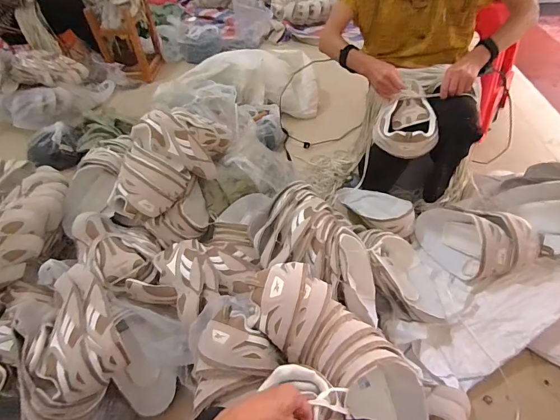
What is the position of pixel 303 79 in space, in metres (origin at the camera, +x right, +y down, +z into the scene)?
(0.117, -0.638, 1.761)

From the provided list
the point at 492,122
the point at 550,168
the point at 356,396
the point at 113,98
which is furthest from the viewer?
the point at 113,98

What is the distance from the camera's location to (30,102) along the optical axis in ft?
5.683

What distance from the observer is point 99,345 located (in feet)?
2.278

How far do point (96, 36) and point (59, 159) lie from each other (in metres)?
0.862

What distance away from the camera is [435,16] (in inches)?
41.17

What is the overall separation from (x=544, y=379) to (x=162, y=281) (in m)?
0.944

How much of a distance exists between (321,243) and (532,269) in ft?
1.847

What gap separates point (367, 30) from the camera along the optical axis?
1.113 m

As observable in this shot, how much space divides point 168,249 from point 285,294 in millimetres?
443

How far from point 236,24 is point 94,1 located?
80.7cm

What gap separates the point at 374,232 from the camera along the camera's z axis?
0.976 m

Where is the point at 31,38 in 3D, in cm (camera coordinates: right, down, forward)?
(-136.5, -94.3, 197.5)

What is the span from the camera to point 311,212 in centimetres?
88.3

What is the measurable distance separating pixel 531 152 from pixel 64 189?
161.7 cm

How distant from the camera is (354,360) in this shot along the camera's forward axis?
575mm

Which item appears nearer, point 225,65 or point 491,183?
point 491,183

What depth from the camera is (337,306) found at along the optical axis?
66.3 centimetres

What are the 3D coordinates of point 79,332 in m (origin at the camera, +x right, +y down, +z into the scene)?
(-0.384, 0.235, 0.689)

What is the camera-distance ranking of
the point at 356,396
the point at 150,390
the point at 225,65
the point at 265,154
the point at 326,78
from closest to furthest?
the point at 356,396
the point at 150,390
the point at 265,154
the point at 225,65
the point at 326,78

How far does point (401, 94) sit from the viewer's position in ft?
3.247

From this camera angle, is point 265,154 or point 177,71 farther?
point 177,71
